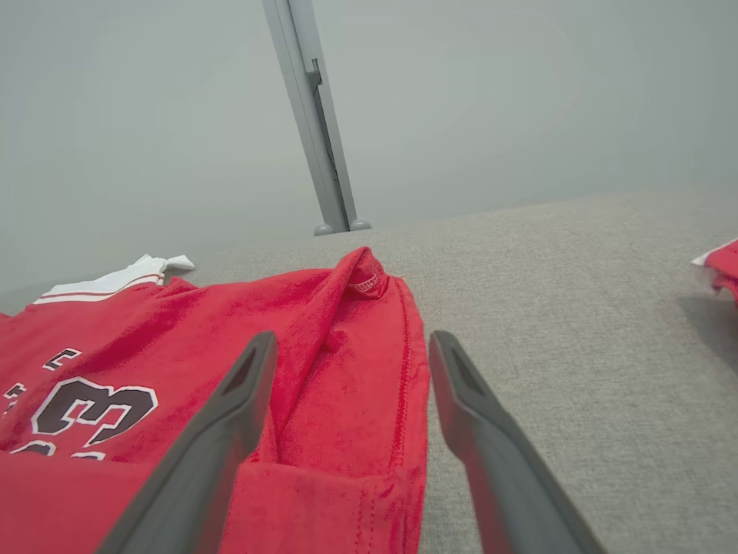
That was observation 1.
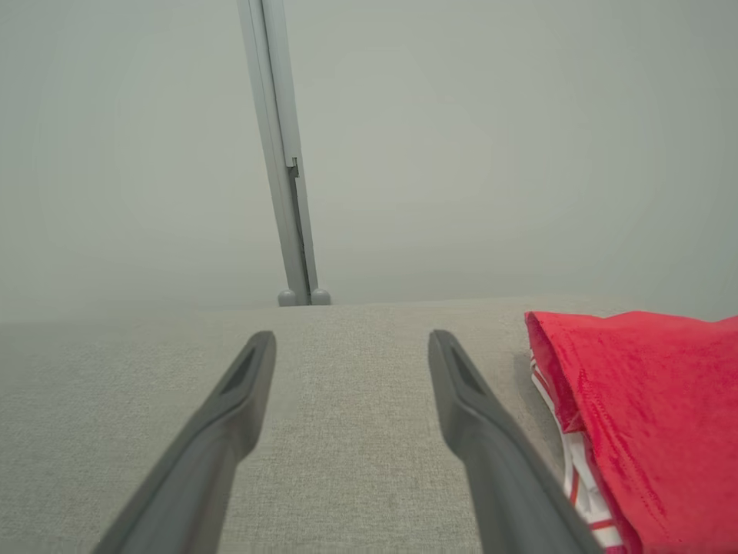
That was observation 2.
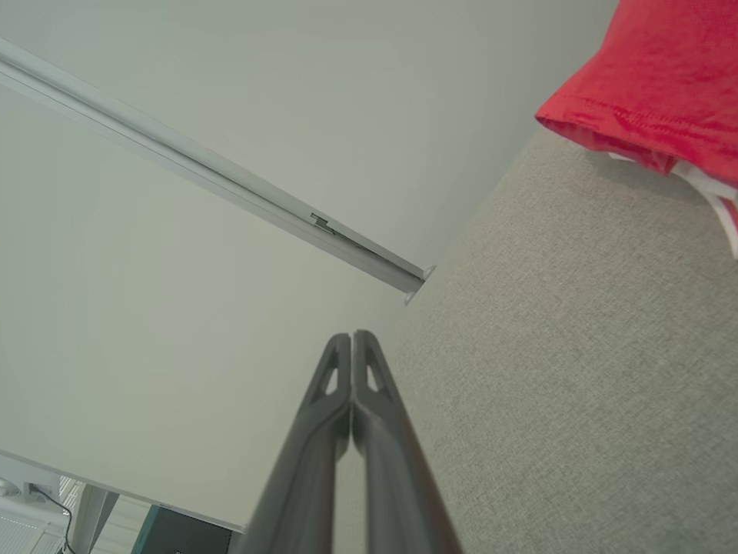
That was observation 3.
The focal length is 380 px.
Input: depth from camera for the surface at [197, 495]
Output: 41.8 inches.
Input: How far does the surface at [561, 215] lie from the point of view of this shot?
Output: 11.7 inches.
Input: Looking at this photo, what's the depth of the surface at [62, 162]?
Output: 27.4 inches.
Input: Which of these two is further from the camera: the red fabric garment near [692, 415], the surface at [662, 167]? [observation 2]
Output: The surface at [662, 167].
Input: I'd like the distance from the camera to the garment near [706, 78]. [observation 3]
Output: 7.2 inches.
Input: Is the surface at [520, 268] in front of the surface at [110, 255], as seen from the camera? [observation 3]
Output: Yes.
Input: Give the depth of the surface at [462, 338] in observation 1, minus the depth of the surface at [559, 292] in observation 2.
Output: -22.6 inches.
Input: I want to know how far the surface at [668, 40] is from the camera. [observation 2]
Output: 24.8 inches.
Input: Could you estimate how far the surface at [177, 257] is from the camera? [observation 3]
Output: 30.8 inches.
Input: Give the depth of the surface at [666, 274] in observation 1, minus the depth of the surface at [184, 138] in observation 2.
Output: -17.9 inches.
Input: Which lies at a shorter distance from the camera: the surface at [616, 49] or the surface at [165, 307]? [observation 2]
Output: The surface at [616, 49].
